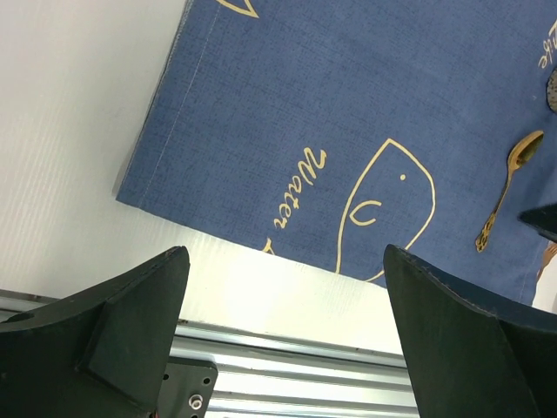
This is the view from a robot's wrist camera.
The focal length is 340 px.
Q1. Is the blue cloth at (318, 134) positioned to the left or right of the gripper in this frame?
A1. Right.

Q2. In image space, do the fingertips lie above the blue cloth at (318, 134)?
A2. No.

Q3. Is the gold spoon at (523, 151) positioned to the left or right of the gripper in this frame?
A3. Right.

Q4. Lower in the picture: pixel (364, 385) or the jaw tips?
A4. Pixel (364, 385).

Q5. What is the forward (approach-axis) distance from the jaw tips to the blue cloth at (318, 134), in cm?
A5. 18.4 centimeters.

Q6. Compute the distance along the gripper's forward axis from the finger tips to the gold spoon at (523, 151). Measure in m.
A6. 0.251 meters.

